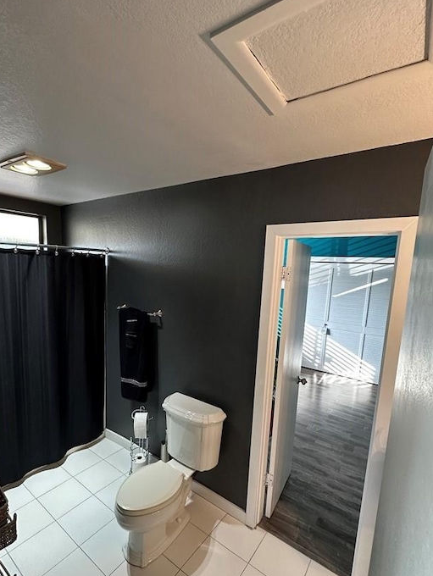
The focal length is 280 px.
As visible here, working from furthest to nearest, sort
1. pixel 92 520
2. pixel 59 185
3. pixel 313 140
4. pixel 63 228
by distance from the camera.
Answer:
pixel 63 228
pixel 59 185
pixel 92 520
pixel 313 140

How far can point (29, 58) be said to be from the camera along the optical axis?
82 centimetres

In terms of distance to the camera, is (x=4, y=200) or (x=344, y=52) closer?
(x=344, y=52)

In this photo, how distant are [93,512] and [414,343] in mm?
2289

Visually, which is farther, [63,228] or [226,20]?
[63,228]

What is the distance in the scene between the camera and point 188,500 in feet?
6.54

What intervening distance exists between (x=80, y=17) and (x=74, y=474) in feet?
9.12

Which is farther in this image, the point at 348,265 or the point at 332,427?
the point at 348,265

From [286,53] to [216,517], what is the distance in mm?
2501

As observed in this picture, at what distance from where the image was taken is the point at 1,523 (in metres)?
0.91

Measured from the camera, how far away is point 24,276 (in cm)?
203

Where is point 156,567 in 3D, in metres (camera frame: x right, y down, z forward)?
(-0.35, 1.64, 1.48)

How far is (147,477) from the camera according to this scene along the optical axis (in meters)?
1.64

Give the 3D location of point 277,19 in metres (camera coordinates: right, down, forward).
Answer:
(0.14, -0.62, 0.71)

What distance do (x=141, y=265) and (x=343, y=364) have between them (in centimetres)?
419

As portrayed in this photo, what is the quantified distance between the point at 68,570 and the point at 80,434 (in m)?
1.13

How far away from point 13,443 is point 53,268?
1394 millimetres

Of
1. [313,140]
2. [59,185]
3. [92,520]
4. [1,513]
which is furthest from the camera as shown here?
[59,185]

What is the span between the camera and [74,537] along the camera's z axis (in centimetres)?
161

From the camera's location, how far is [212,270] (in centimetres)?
194

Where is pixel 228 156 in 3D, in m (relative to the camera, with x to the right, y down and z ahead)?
(0.05, -0.68, 1.54)

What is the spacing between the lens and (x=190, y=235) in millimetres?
2023

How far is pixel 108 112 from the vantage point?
3.64 feet
